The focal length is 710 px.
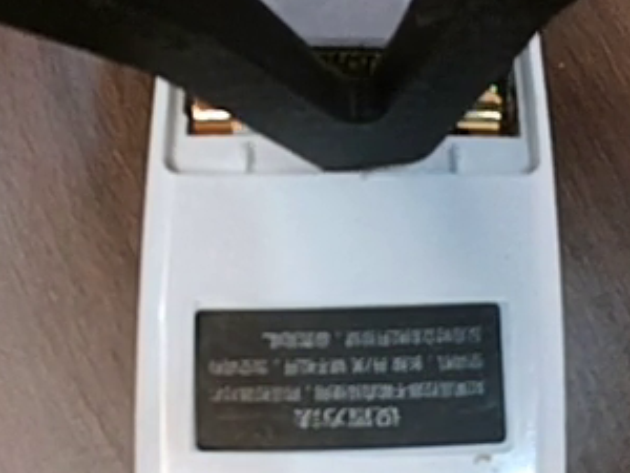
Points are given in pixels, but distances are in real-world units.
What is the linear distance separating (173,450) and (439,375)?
0.033 metres

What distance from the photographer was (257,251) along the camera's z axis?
8.6 cm

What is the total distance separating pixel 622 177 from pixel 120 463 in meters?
0.092

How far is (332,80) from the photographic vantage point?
76 millimetres

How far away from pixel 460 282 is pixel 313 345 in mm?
19

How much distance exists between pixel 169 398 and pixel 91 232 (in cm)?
3.5

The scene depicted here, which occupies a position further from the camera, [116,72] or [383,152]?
[116,72]

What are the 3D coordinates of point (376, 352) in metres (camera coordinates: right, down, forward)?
(0.007, 0.014, 0.083)

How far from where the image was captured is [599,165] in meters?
0.111

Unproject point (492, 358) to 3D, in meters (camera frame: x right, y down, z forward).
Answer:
(0.021, 0.014, 0.082)

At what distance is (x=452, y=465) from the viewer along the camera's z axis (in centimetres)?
7.9

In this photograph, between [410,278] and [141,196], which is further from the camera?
[141,196]

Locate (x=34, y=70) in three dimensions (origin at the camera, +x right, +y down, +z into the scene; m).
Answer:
(-0.047, -0.027, 0.110)

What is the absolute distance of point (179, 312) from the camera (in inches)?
3.32

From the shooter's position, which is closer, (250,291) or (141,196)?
(250,291)

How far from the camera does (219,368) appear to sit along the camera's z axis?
0.083 m

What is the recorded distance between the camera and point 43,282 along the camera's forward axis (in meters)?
0.104

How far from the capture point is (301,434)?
8.0cm

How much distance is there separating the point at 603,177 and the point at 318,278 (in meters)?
0.056

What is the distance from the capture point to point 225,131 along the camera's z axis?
0.298 feet

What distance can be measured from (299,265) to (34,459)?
0.171 feet
